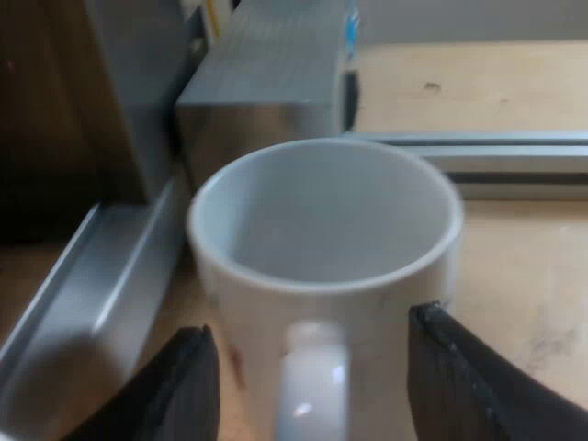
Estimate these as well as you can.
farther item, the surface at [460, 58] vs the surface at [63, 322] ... the surface at [460, 58]
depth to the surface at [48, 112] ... 23 cm
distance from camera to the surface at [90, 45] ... 22 cm
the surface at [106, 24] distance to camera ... 22 cm
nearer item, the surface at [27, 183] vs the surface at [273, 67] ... the surface at [27, 183]
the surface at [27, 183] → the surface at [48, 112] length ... 4 cm
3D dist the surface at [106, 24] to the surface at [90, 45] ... 1 cm
